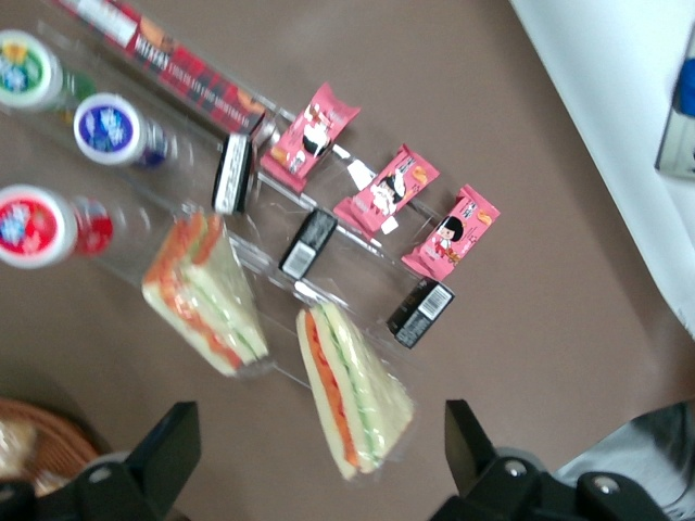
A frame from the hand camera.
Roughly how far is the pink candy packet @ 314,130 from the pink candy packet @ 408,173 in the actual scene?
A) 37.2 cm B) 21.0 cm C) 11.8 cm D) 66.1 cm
C)
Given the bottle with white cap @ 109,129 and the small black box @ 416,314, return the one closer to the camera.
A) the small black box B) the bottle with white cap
B)
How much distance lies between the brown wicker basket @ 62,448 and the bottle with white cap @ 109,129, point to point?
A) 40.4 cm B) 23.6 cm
A)
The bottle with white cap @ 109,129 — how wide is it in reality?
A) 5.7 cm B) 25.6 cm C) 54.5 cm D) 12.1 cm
A)
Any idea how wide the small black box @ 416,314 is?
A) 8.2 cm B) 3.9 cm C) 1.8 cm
B)
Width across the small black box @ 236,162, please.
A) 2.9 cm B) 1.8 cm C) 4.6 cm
A)
